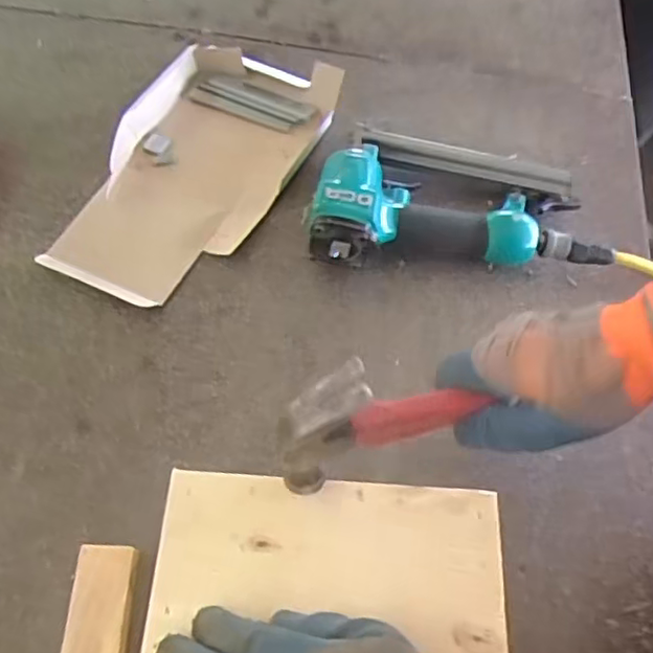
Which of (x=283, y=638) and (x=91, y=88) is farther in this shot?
(x=91, y=88)

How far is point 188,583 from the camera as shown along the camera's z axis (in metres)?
0.436

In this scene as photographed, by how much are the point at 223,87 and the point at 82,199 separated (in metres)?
0.187

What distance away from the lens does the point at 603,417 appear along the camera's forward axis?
0.384 m

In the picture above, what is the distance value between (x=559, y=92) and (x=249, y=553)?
0.568m

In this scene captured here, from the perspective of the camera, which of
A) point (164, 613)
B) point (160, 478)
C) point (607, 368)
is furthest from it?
point (160, 478)

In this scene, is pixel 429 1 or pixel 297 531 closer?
pixel 297 531

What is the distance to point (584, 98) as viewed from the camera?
2.352 ft

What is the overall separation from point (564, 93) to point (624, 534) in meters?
0.462

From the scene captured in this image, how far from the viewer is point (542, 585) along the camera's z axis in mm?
467

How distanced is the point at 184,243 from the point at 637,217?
42.2 cm

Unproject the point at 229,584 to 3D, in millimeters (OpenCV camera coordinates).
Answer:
(-64, 169, 438)

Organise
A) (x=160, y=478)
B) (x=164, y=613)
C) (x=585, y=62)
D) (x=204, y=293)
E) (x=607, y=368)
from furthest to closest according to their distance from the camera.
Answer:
(x=585, y=62), (x=204, y=293), (x=160, y=478), (x=164, y=613), (x=607, y=368)

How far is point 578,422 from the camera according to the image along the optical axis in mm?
388

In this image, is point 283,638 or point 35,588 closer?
point 283,638

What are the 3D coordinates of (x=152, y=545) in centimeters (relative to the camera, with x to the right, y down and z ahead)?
(-12.2, 15.4, 46.8)

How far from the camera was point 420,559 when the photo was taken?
451 millimetres

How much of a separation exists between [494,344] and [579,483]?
0.563 feet

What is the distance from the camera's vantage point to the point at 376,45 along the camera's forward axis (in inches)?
29.11

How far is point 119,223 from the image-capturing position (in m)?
0.588

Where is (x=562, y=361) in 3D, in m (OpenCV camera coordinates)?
(0.139, 0.021, 0.392)

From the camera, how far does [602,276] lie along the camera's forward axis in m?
0.602

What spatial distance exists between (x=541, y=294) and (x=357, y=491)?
252 mm
